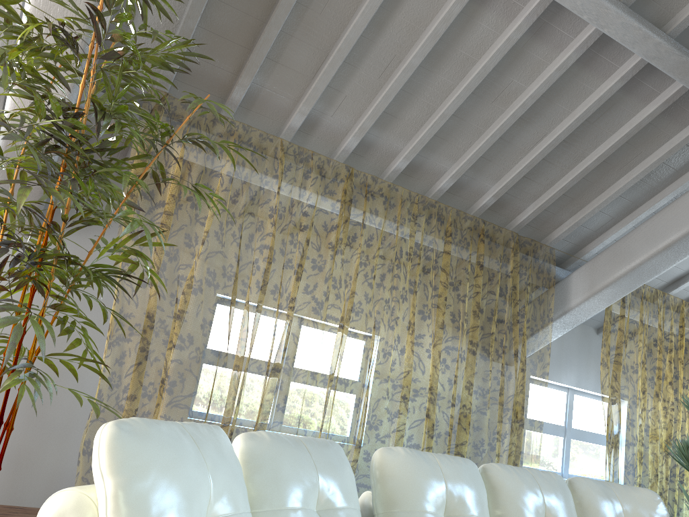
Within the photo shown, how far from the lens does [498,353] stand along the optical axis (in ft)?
32.4

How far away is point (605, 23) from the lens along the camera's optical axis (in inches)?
131

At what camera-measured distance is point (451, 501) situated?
1958 mm

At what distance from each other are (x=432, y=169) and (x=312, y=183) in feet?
17.7

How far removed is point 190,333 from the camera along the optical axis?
9.08 m

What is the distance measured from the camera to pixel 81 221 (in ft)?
6.87

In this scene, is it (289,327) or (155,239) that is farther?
(289,327)

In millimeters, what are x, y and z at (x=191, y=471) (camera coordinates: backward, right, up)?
(-1231, -316, -439)

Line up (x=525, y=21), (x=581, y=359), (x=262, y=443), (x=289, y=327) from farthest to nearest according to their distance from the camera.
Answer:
1. (x=289, y=327)
2. (x=581, y=359)
3. (x=525, y=21)
4. (x=262, y=443)

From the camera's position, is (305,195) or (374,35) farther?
(305,195)

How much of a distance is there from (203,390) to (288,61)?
6.41m

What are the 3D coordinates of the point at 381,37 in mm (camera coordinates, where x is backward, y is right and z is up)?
(-3597, 225, 1332)

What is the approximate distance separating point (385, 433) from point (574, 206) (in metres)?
4.98

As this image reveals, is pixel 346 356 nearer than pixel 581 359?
No

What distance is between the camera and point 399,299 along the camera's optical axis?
8.17 meters

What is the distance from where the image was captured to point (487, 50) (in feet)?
12.2

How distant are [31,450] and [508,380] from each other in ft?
24.6

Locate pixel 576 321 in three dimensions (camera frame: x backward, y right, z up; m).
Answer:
(-5.25, 2.05, -0.55)

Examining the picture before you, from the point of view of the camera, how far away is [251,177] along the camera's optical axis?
9.69 metres

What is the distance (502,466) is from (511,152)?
2753mm

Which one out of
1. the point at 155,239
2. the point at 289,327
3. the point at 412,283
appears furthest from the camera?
the point at 289,327

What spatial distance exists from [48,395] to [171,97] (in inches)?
275

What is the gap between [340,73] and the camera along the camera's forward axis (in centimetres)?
377
